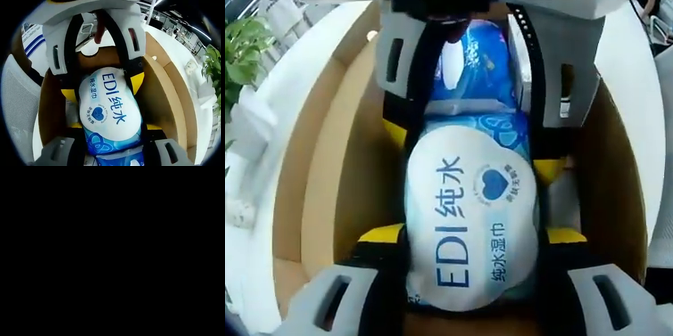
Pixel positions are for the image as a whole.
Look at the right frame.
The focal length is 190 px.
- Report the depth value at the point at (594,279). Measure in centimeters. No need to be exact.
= 5
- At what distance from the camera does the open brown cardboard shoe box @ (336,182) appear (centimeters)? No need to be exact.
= 9
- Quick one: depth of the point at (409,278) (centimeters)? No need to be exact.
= 9
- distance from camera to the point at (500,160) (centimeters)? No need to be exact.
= 10
